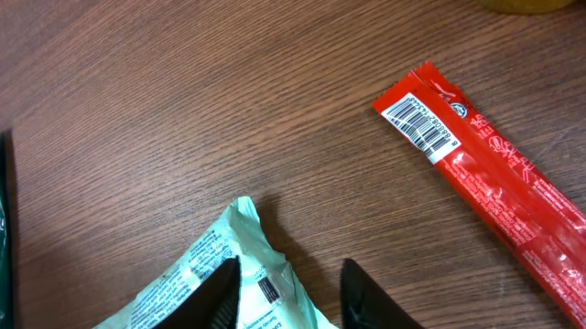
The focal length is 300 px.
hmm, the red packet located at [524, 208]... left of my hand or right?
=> Right.
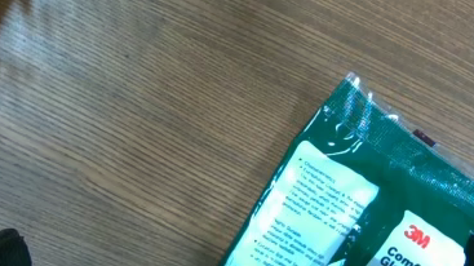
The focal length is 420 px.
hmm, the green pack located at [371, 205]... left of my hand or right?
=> Right.
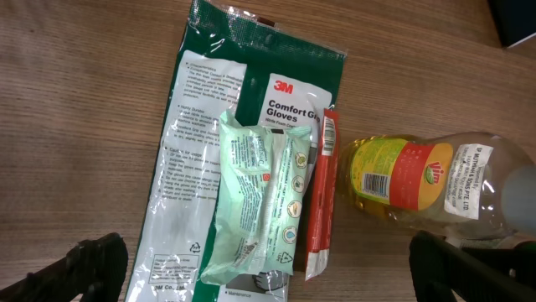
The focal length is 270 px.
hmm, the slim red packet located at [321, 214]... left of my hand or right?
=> Right.
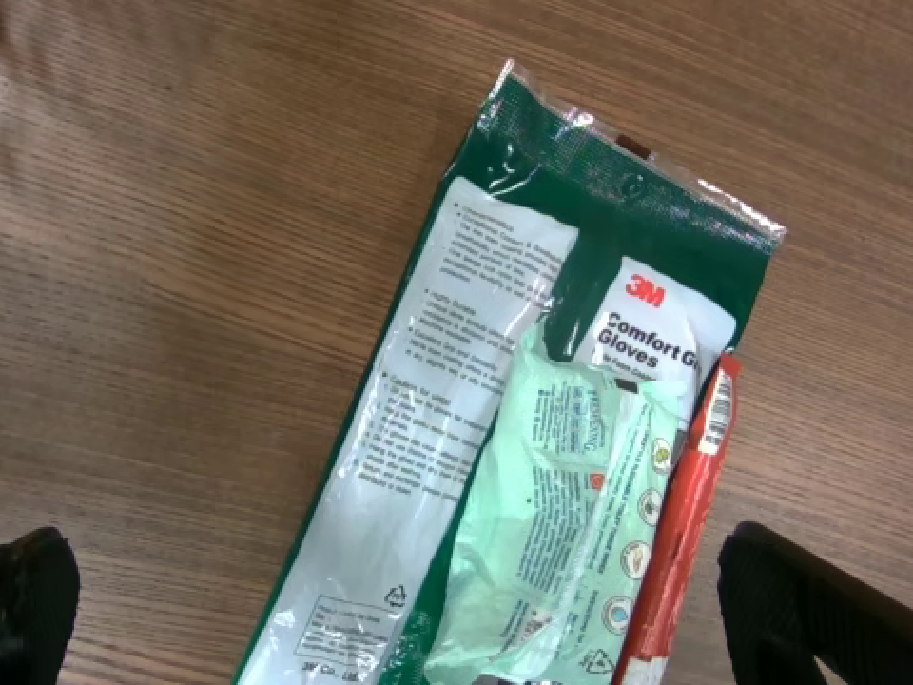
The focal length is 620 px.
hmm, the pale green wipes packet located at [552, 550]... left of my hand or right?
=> Right.
